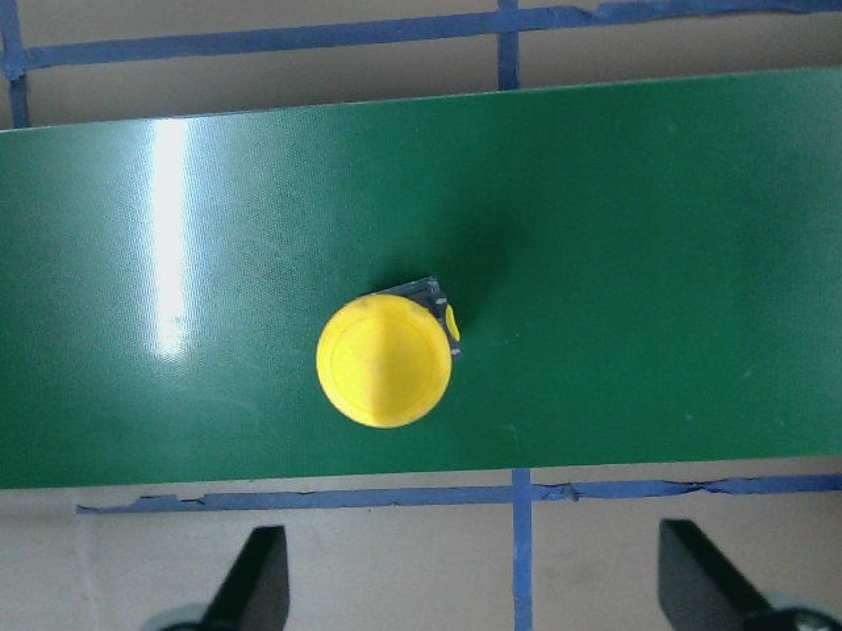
The real-world width of the yellow button is close to 4 centimetres.
